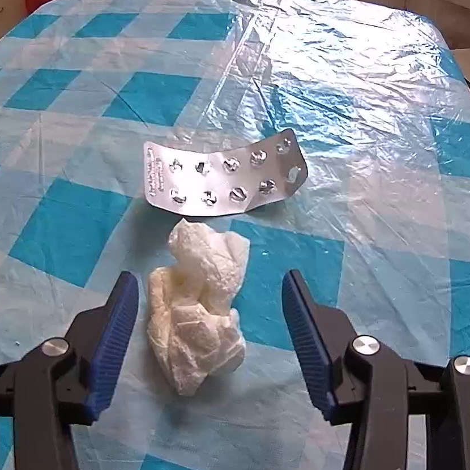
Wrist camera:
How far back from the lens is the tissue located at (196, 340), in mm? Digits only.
112
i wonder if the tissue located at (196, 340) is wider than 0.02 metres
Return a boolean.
True
